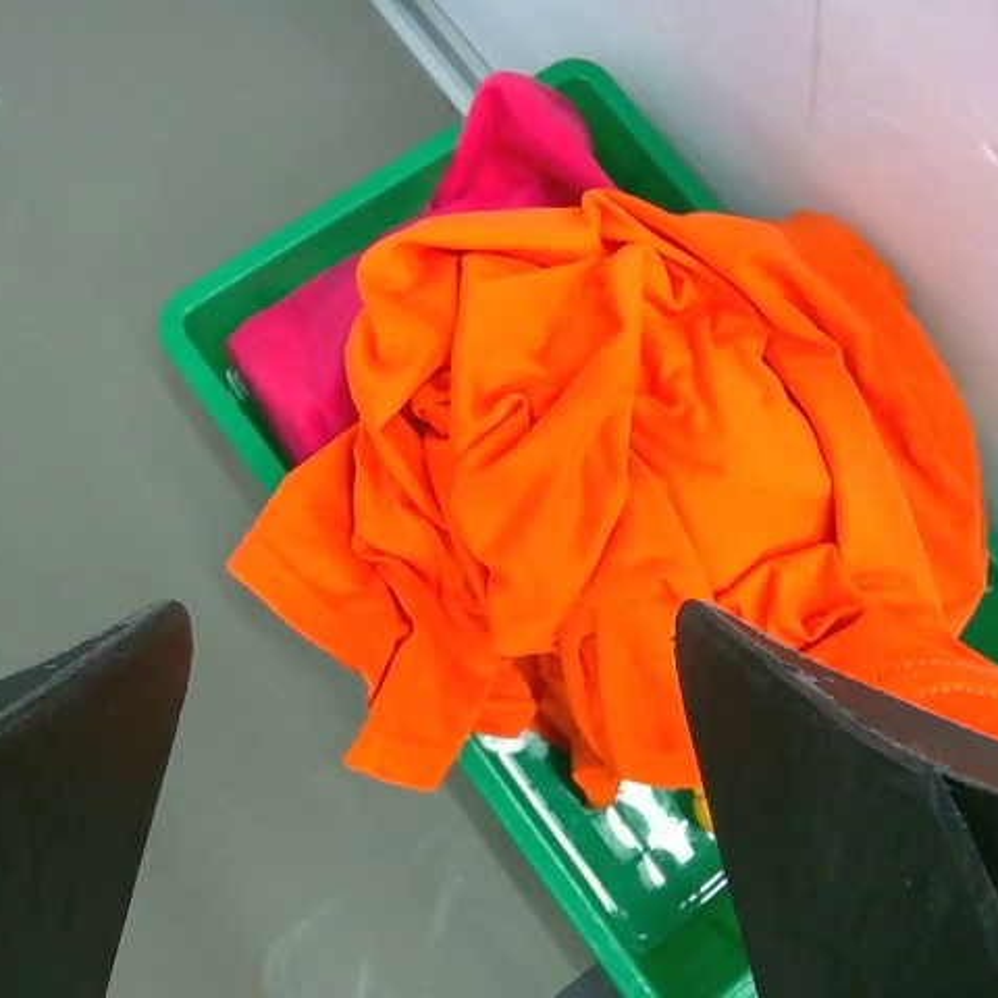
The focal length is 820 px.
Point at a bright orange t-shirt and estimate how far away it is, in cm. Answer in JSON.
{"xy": [618, 458], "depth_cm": 25.6}
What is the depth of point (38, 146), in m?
0.434
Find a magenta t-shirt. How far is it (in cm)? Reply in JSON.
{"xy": [493, 156], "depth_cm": 38.2}
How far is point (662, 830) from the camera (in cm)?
37.7
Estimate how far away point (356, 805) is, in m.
0.374
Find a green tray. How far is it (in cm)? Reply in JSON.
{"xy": [213, 333], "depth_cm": 37.2}
